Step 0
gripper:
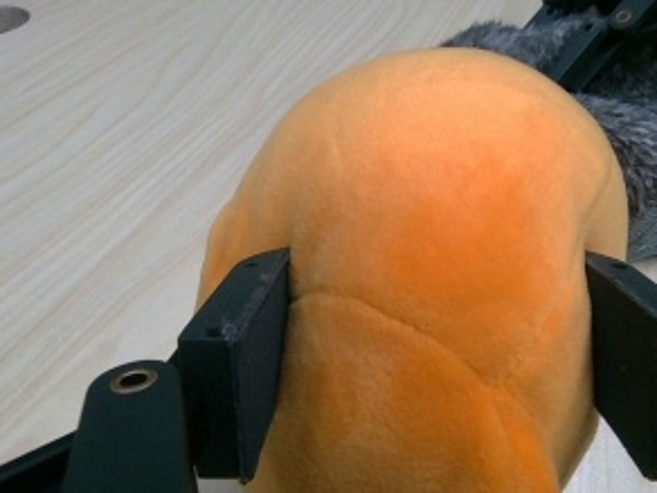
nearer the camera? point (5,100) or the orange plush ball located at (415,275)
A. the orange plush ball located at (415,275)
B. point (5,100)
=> A
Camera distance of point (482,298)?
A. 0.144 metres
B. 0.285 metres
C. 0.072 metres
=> C
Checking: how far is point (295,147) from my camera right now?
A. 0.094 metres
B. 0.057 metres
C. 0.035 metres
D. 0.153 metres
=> A
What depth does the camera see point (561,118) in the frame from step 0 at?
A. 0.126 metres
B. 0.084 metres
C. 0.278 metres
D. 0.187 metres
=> B
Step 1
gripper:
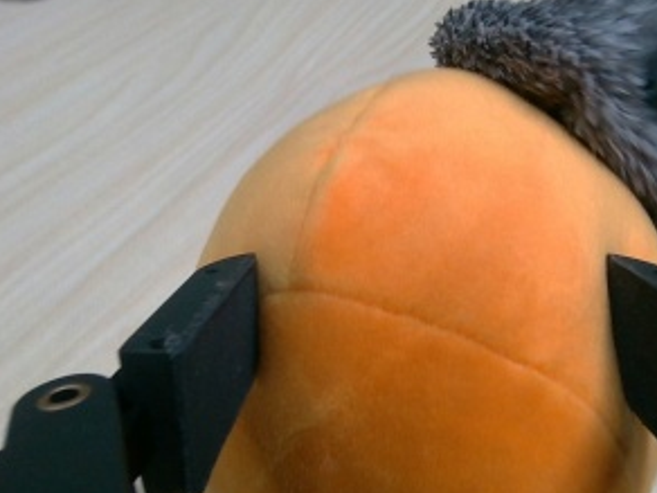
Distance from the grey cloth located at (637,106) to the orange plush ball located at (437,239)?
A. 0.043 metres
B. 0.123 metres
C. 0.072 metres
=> C
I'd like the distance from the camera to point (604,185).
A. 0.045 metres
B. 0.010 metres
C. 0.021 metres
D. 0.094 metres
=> D
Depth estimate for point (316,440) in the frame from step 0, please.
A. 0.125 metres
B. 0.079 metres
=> B
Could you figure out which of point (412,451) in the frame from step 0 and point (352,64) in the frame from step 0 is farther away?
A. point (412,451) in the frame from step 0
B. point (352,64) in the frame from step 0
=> B
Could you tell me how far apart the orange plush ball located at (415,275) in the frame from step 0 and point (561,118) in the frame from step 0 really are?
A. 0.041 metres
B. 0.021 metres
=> A
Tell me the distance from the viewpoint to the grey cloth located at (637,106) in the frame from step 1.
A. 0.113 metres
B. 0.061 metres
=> A
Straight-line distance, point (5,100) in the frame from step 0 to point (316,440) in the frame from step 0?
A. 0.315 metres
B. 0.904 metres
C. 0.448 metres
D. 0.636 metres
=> A
